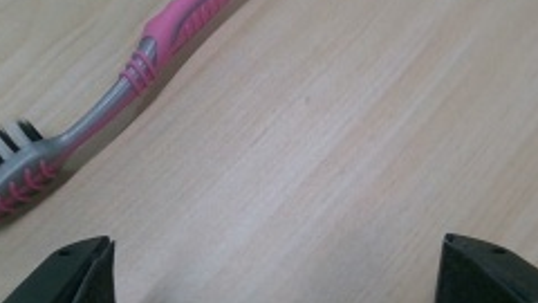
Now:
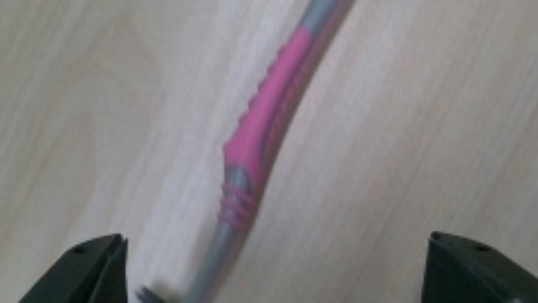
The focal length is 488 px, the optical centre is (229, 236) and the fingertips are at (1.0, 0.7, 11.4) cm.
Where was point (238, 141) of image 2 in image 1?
[159, 19]
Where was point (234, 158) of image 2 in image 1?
[151, 32]
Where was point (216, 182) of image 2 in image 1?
[130, 51]
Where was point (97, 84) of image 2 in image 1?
out of view
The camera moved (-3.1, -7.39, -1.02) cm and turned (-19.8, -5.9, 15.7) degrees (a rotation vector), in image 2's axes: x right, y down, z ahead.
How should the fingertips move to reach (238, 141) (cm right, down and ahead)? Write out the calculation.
Same point in image 1: (159, 19)
Lens distortion: small
With the camera's turn undone = (159, 19) rotated by (19.8, 5.9, -15.7) degrees = (103, -192)
Parallax in y = -192 − 141 = -333 px
Pixels from centre = -192 − 236 = -428 px
Depth = (focal length × move down − pixels from centre × move ahead) ÷ parallax = (488 × (-7.39) − (-428) × (-1.02)) ÷ (-333) = (-3606.32 − 436.56) ÷ (-333) = -4042.88 ÷ (-333) = 12.1 cm
Right of the camera = (x − centre x) × depth ÷ focal length = (238 − 229) × 12.1 ÷ 488 = 0.2 cm
Down from the camera = (y − centre y) × depth ÷ focal length = (141 − 236) × 12.1 ÷ 488 = -2.4 cm
Offset = (right, down, depth) − fingertips = (0.2, -2.4, 12.1) − (1.0, 0.7, 11.4) = (-0.8, -3.1, 0.7) cm
Would the fingertips close on that exact spot? no
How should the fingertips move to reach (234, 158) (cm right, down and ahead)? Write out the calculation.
Same point in image 1: (151, 32)
Lens distortion: small
With the camera's turn undone = (151, 32) rotated by (19.8, 5.9, -15.7) degrees = (100, -170)
Parallax in y = -170 − 158 = -328 px
Pixels from centre = -170 − 236 = -406 px
Depth = (focal length × move down − pixels from centre × move ahead) ÷ parallax = (488 × (-7.39) − (-406) × (-1.02)) ÷ (-328) = (-3606.32 − 414.12) ÷ (-328) = -4020.44 ÷ (-328) = 12.3 cm
Right of the camera = (x − centre x) × depth ÷ focal length = (234 − 229) × 12.3 ÷ 488 = 0.1 cm
Down from the camera = (y − centre y) × depth ÷ focal length = (158 − 236) × 12.3 ÷ 488 = -2.0 cm
Offset = (right, down, depth) − fingertips = (0.1, -2.0, 12.3) − (1.0, 0.7, 11.4) = (-0.9, -2.7, 0.9) cm
Would the fingertips close on that exact spot? no
